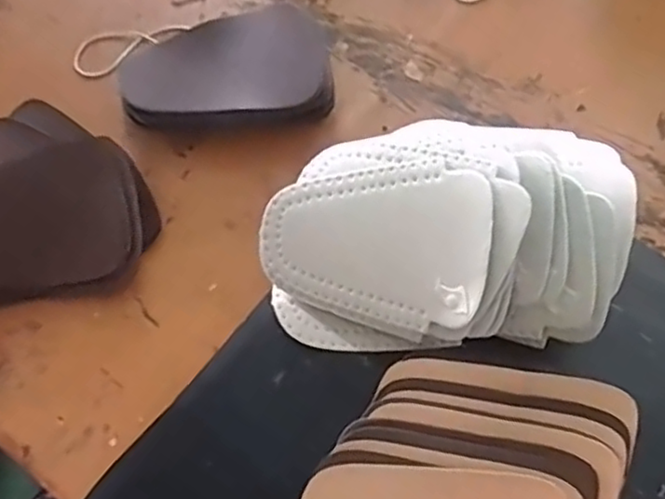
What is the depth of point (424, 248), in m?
0.347
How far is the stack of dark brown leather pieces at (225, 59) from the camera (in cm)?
45.7
